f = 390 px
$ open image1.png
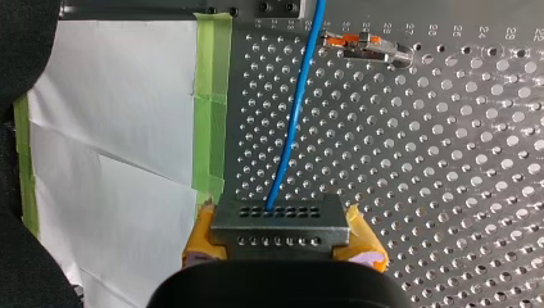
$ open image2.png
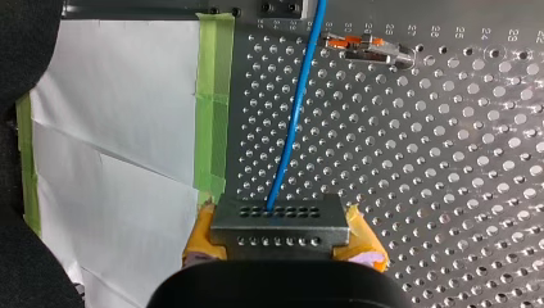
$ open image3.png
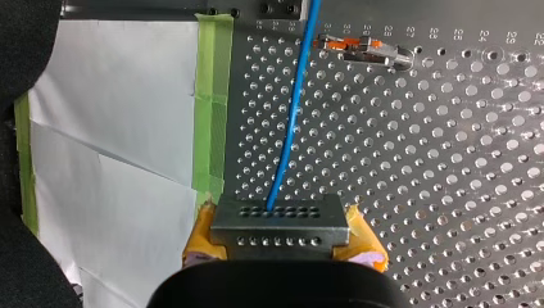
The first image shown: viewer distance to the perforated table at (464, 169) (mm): 350
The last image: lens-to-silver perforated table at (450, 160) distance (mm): 353
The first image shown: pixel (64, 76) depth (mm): 616
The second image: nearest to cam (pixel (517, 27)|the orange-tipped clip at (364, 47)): orange-tipped clip at (364, 47)
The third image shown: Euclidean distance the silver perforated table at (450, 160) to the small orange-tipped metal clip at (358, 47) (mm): 187
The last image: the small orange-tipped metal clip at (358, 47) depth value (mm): 217
